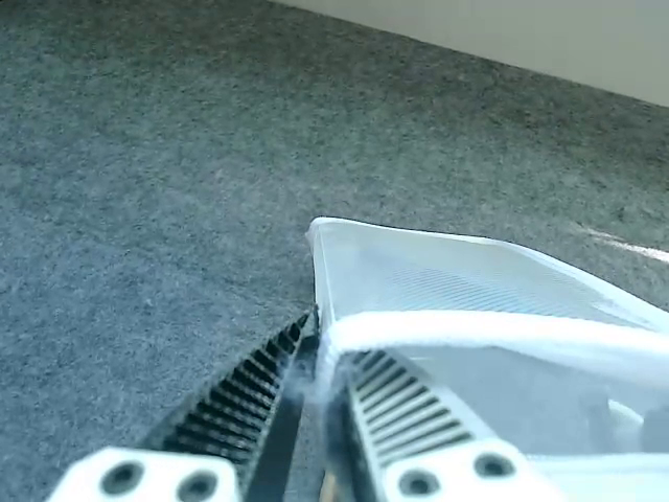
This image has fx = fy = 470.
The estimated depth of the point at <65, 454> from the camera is 250 mm.
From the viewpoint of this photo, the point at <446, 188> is 349 mm away.
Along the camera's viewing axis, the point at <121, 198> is 333 mm out.
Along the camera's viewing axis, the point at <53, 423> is 258 mm out.
